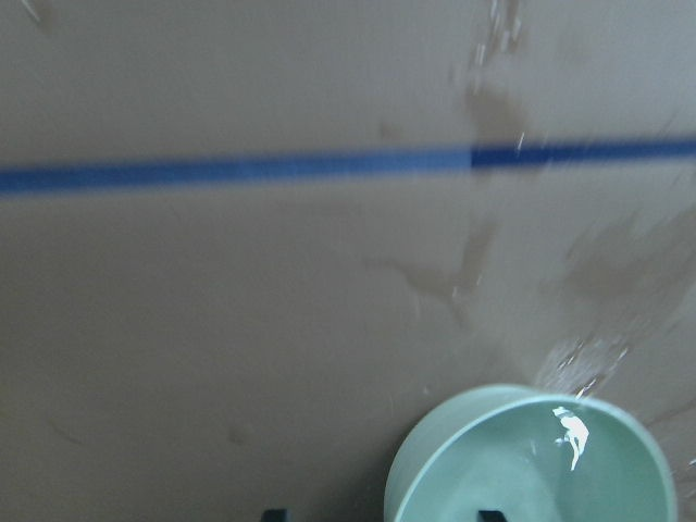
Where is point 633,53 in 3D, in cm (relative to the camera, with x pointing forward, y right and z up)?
(21.8, 12.3, 9.1)

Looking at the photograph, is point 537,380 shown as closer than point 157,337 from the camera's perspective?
No

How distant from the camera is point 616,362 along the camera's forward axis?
0.772 feet

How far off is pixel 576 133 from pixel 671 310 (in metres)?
0.097

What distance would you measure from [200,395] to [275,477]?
4.7 cm

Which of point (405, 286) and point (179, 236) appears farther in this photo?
point (405, 286)

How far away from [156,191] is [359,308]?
0.091 m

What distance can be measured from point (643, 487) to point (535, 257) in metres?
0.109

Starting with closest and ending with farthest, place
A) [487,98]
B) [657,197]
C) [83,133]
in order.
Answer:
1. [83,133]
2. [487,98]
3. [657,197]

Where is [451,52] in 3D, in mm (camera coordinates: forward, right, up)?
(203, 41, 85)

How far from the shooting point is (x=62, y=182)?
0.181 m

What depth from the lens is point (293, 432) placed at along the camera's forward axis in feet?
0.684

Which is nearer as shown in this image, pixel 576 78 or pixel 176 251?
pixel 176 251

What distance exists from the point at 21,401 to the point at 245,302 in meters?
0.089

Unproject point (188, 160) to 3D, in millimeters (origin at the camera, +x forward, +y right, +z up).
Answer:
(188, -60, 39)

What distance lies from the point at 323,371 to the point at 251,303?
41 millimetres

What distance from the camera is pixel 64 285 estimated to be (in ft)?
0.607

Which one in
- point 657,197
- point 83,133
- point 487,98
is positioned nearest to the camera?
point 83,133

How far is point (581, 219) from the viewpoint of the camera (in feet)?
0.733

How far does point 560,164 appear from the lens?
218mm

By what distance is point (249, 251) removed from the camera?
0.646ft

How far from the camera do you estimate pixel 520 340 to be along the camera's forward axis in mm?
224

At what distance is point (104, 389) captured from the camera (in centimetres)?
19.2
